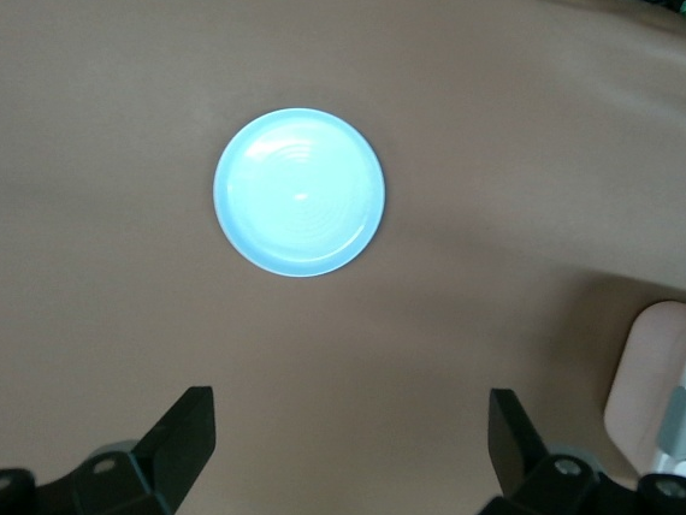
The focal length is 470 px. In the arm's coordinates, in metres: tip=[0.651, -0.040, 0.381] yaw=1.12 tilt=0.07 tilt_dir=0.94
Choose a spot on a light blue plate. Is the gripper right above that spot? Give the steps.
Light blue plate: pixel (297, 182)
Spot straight below the gripper: (349, 261)
Offset right in the picture ≈ -0.056 m
Offset up in the picture ≈ 0.090 m
Picture right, in the arm's axes = (cos(yaw), sin(yaw)) = (cos(1.12), sin(1.12)) = (0.436, 0.900)
Picture up, in the arm's axes = (-sin(yaw), cos(yaw)) = (-0.900, 0.436)
Move = offset right · picture right + offset up · picture up = -0.056 · (0.436, 0.900) + 0.090 · (-0.900, 0.436) = (-0.105, -0.011) m
New position = tip + move = (0.651, -0.040) + (-0.105, -0.011) = (0.546, -0.051) m
Length of the move = √((-0.105)² + (-0.011)²) = 0.106 m
Lined up (within 0.02 m)? 0.106 ≥ 0.02, so no
